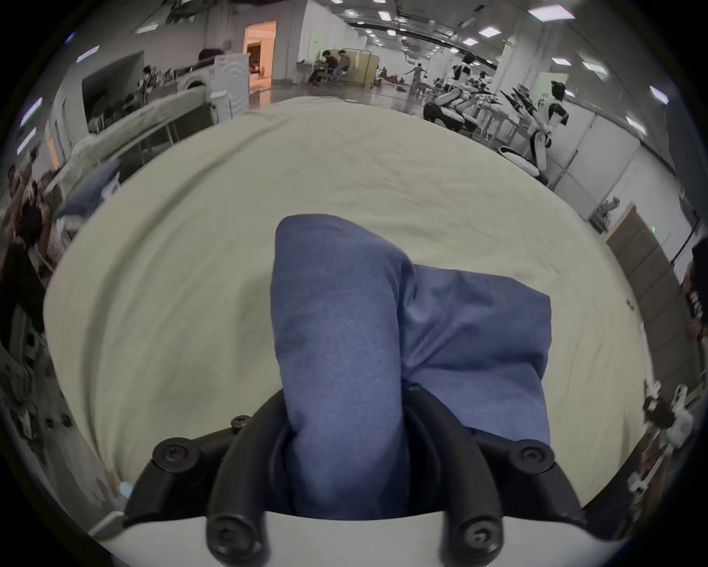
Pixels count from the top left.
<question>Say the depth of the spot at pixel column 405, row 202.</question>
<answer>22.4 centimeters.</answer>
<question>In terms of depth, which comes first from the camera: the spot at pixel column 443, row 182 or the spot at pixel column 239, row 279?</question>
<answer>The spot at pixel column 239, row 279.</answer>
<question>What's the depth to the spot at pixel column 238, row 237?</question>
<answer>16.2 centimeters.</answer>
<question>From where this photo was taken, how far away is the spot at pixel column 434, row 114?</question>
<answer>251.2 centimeters.</answer>
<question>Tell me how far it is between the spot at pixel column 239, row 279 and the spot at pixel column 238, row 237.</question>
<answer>4.2 centimeters.</answer>
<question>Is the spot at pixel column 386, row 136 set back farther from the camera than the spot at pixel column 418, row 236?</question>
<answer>Yes.</answer>
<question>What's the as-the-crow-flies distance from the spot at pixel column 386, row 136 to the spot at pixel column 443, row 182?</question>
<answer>19.7 centimeters.</answer>
